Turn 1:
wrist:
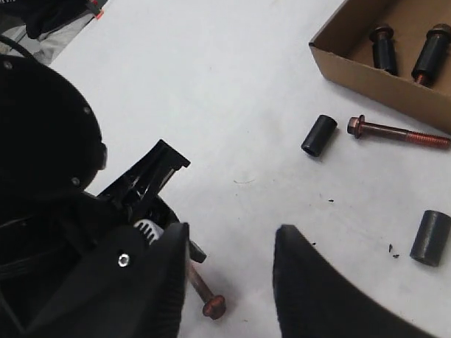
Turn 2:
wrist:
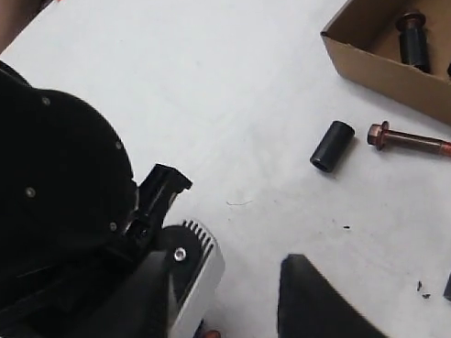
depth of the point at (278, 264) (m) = 0.304
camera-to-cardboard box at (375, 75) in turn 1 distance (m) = 0.268
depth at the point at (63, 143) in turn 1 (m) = 0.145
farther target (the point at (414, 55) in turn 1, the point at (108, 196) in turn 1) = point at (414, 55) in turn 1
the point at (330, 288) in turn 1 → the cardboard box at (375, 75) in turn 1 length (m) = 0.227
